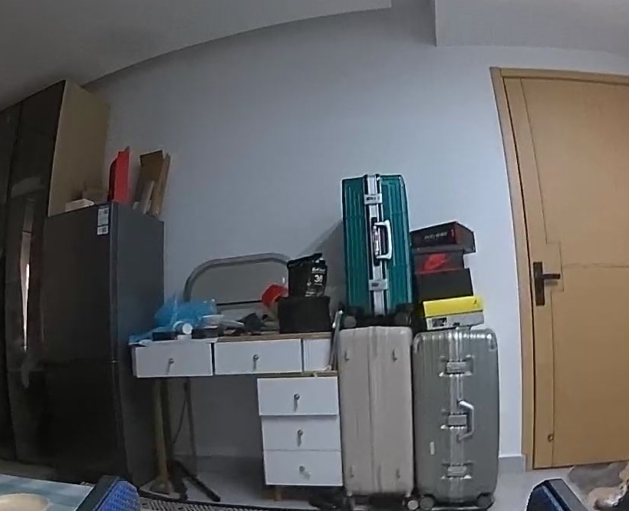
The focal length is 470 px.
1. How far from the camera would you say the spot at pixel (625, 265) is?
~2.55 metres
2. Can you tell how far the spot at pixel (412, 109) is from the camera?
~2.95 metres
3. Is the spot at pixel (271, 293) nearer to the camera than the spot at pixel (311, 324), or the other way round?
The spot at pixel (311, 324)
